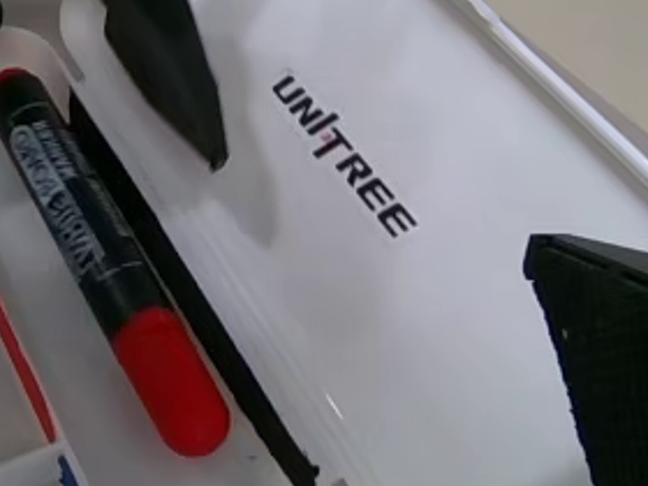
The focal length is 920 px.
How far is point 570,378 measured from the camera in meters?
0.10

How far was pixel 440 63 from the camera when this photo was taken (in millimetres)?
204

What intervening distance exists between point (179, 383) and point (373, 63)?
8.5 centimetres

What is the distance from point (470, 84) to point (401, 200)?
2.9cm

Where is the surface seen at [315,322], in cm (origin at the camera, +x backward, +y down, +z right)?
(-21.5, 1.8, -0.2)

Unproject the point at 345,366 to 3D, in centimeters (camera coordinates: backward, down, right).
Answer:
(-21.0, 2.7, 0.4)

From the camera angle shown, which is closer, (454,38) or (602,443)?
(602,443)

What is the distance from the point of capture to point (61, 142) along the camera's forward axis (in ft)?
0.78

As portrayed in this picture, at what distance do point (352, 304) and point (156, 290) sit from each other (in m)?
0.05

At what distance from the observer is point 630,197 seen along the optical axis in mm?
183

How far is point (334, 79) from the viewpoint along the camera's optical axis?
217mm

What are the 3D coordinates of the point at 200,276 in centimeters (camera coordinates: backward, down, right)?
(-23.3, 0.8, -3.2)

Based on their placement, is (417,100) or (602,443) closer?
(602,443)

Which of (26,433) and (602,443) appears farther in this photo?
(26,433)

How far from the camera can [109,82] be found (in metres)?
0.25

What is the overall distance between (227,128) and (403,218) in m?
0.06

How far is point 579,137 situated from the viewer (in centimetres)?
18.8

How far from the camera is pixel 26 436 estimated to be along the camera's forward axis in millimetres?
215

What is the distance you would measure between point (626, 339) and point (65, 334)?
0.562 feet

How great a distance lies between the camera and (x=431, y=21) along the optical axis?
8.11 inches
